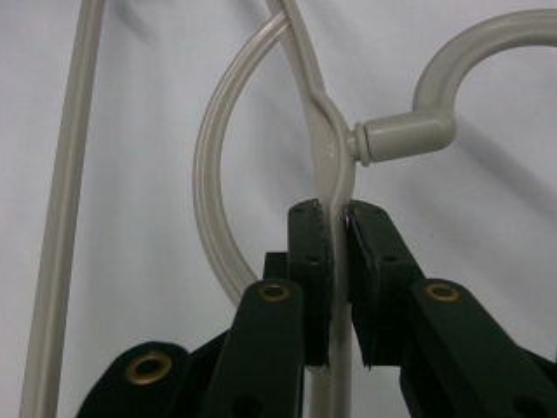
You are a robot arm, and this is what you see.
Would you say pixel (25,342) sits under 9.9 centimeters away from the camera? No
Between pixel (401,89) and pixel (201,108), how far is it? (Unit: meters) 0.091 meters
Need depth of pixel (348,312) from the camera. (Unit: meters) 0.091 meters
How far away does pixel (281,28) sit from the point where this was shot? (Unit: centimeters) 12.9 centimeters
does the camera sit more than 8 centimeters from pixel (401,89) Yes
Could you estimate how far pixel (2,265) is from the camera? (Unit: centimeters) 16.8 centimeters
